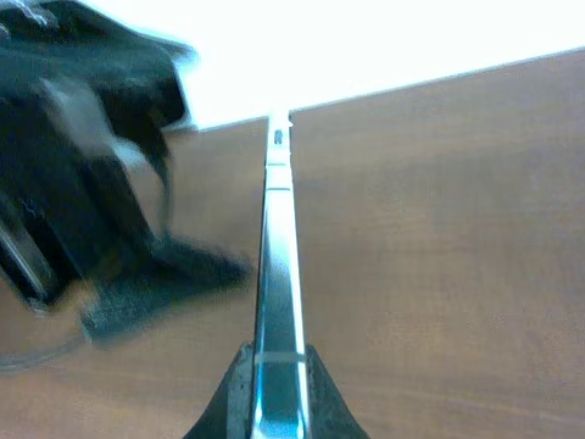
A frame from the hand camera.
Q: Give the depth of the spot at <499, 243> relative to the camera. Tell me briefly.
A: The camera sees the spot at <499, 243> at a depth of 33.4 centimeters.
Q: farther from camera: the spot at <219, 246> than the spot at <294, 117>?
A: No.
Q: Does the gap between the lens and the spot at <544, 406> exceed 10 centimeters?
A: Yes.
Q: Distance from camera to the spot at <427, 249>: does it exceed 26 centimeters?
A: Yes.
